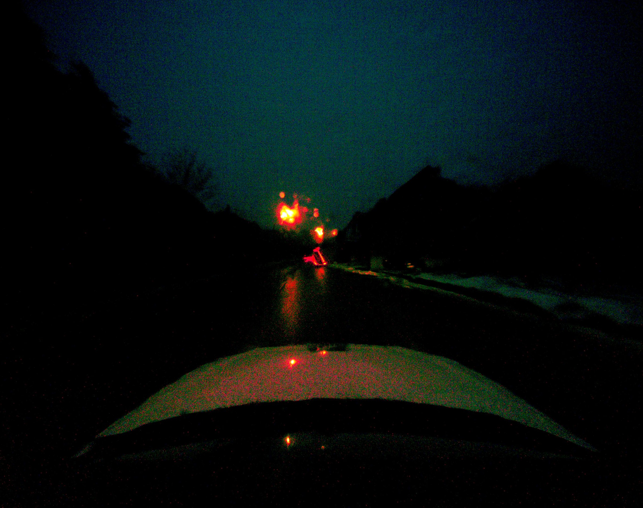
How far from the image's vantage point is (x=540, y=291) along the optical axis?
7.77m

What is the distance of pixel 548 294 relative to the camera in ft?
24.3

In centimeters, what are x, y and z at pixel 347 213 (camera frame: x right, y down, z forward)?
(331, -577, 3621)

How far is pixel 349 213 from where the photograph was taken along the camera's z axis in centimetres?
3620

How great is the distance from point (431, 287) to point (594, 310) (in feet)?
16.8

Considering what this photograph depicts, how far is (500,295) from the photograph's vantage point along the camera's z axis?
7.97m

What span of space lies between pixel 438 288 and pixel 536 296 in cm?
324

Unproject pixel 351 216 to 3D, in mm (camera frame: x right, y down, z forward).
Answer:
(3736, -5247, 35559)

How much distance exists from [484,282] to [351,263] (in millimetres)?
20615

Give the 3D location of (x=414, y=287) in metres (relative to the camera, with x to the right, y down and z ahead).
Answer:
(3.95, 1.55, 10.71)

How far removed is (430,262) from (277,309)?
44.5 ft

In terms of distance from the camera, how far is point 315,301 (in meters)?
7.66

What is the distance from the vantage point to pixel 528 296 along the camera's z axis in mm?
7330

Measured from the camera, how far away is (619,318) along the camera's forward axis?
4985 millimetres

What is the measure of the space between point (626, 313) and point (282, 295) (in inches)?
353

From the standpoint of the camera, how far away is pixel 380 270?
66.7ft

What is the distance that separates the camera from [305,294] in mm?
9282

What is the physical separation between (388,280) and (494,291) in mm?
6002
